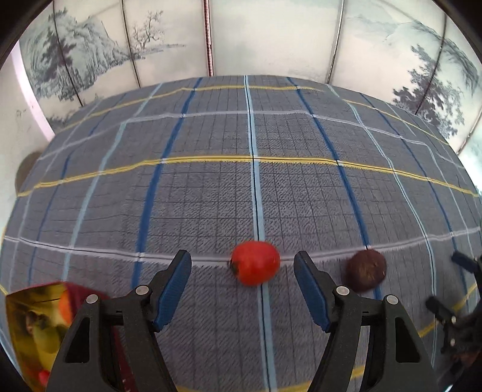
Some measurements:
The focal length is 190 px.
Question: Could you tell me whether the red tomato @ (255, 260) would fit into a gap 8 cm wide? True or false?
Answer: True

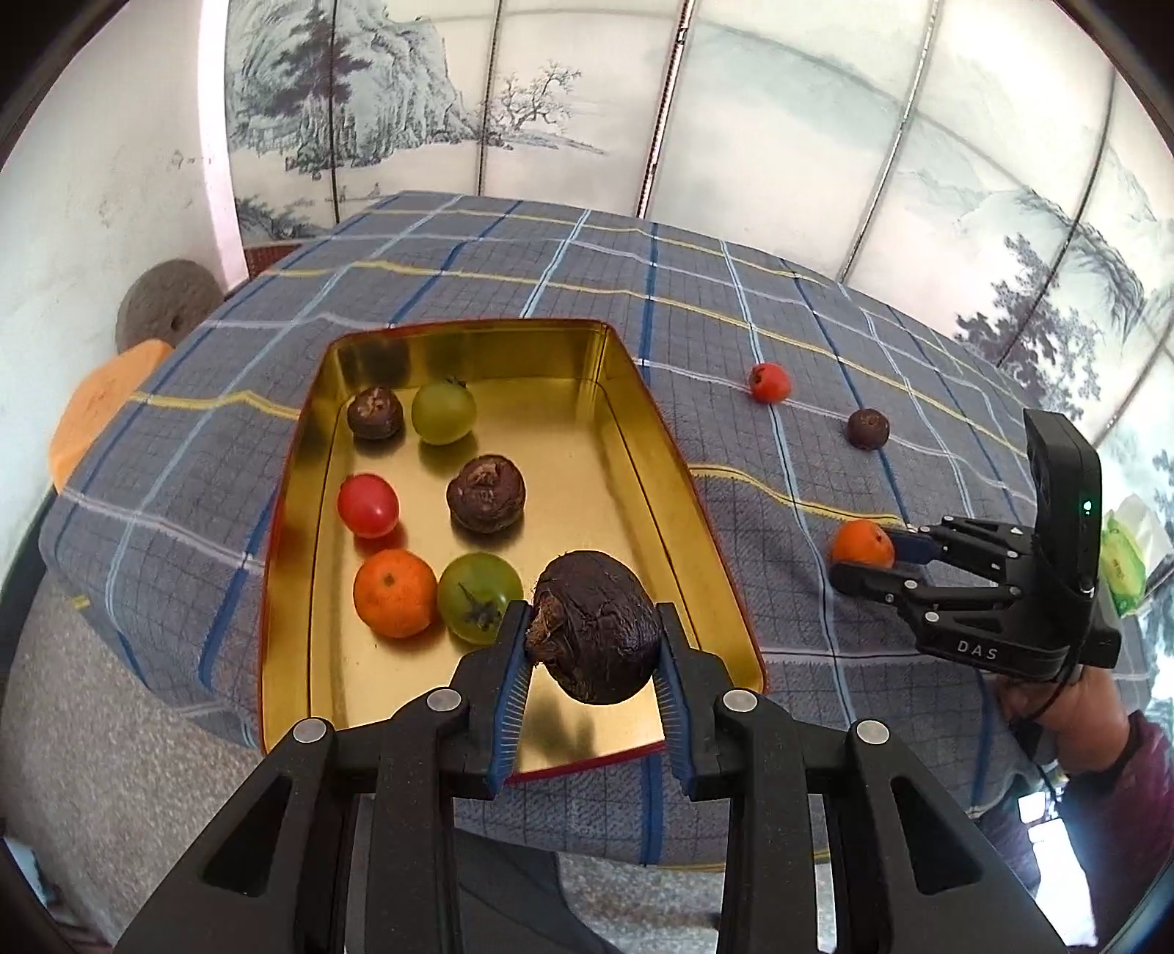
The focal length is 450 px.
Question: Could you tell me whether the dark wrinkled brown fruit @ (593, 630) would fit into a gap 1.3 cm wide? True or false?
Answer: False

